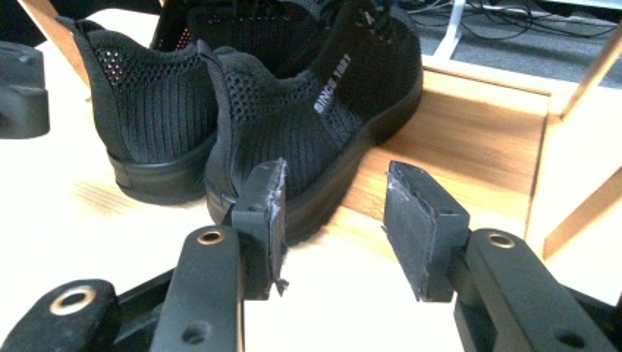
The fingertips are 10.8 centimetres off the shelf.
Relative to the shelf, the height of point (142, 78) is 9.7 centimetres.
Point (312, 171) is 5.3 centimetres above the shelf.
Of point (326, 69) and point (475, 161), point (475, 161) is lower.
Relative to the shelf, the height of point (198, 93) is 7.2 centimetres.
